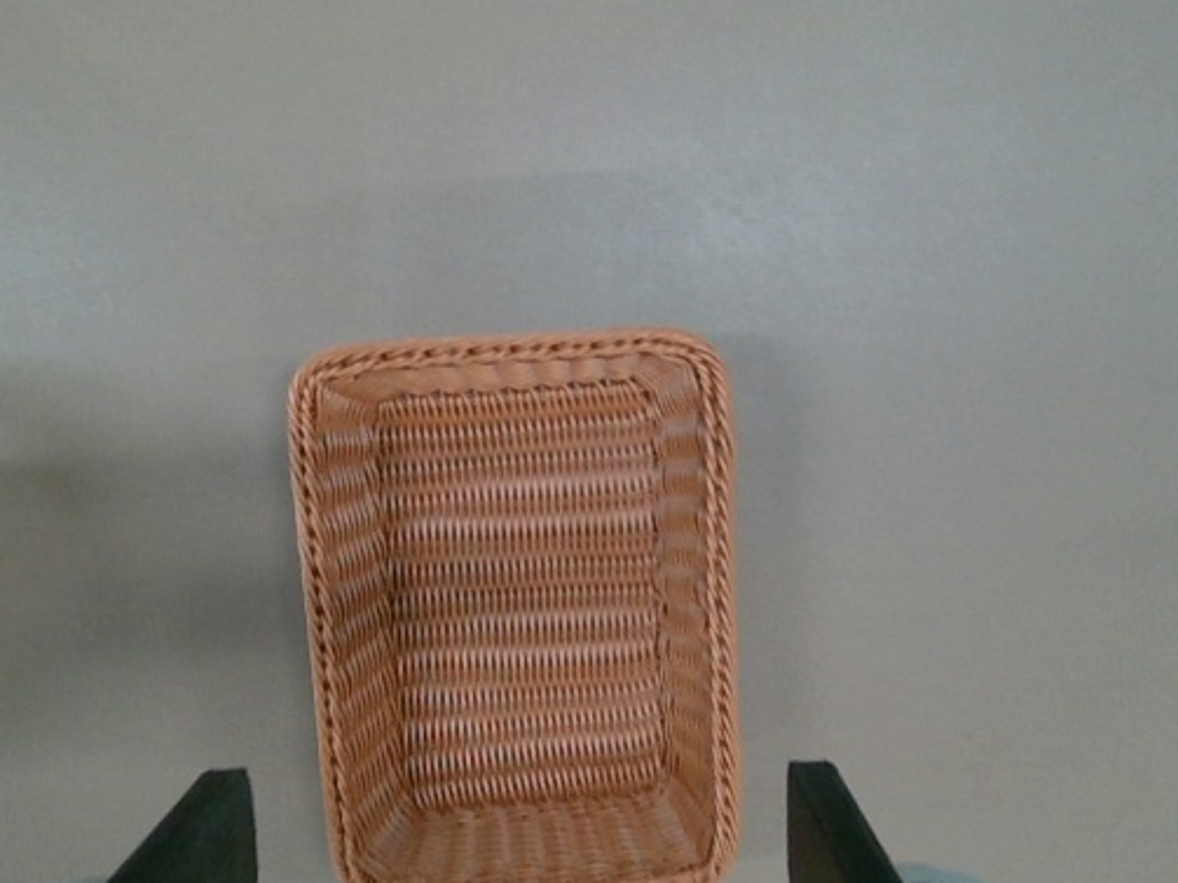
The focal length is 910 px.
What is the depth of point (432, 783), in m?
0.591
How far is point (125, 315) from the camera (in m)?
0.545
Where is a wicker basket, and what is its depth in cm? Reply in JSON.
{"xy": [516, 500], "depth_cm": 55.9}
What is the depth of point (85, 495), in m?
0.562
